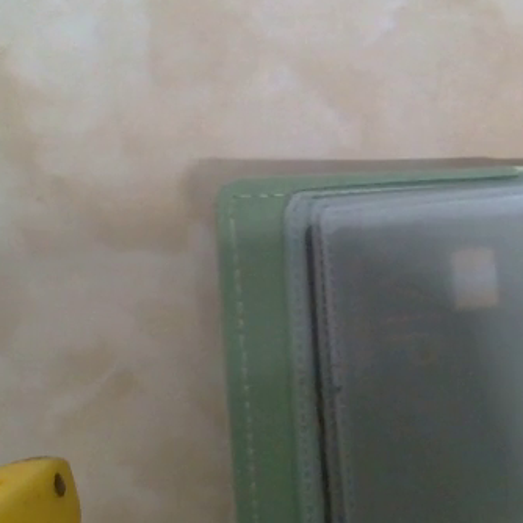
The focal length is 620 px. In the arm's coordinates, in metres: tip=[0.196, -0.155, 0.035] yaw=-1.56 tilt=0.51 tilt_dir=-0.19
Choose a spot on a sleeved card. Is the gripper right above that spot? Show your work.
Sleeved card: pixel (462, 420)
Where the gripper would land: (316, 452)
Offset right in the image: about 0.028 m
Offset up in the image: about 0.006 m
Image right, in the arm's axes = (cos(yaw), sin(yaw)) = (cos(-1.56), sin(-1.56)) = (0.011, -1.000)
Image up, in the arm's axes = (-sin(yaw), cos(yaw)) = (1.000, 0.011)
Move = offset right * image right + offset up * image up = 0.028 * (0.011, -1.000) + 0.006 * (1.000, 0.011) = (0.006, -0.028) m
Goal = tip + move = (0.196, -0.155) + (0.006, -0.028) = (0.202, -0.183) m
Length of the move = sqrt(0.006^2 + (-0.028)^2) = 0.029 m
Lined up (within 0.02 m)? 0.029 >= 0.02, so no
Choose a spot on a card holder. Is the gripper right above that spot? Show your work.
Card holder: pixel (254, 403)
Where the gripper would land: (316, 452)
Offset right in the image: about -0.012 m
Offset up in the image: about 0.009 m
Image right, in the arm's axes = (cos(yaw), sin(yaw)) = (cos(-1.56), sin(-1.56)) = (0.011, -1.000)
Image up, in the arm's axes = (-sin(yaw), cos(yaw)) = (1.000, 0.011)
Move = offset right * image right + offset up * image up = -0.012 * (0.011, -1.000) + 0.009 * (1.000, 0.011) = (0.009, 0.012) m
Goal = tip + move = (0.196, -0.155) + (0.009, 0.012) = (0.205, -0.143) m
Length of the move = sqrt(0.009^2 + 0.012^2) = 0.015 m
Lined up (within 0.02 m)? 0.015 < 0.02, so yes
